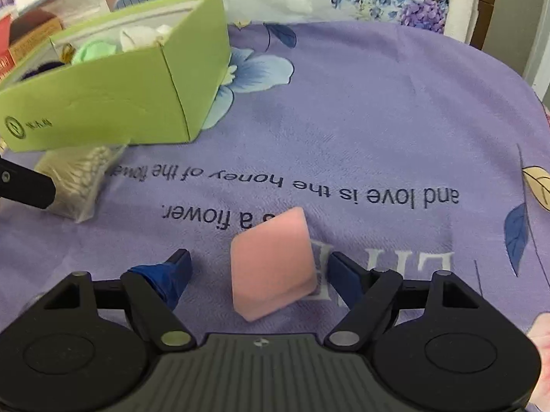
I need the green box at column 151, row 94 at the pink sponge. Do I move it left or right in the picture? Right
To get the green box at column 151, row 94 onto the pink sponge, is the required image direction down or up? Down
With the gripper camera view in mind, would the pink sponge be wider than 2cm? Yes
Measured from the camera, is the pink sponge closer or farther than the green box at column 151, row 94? Closer
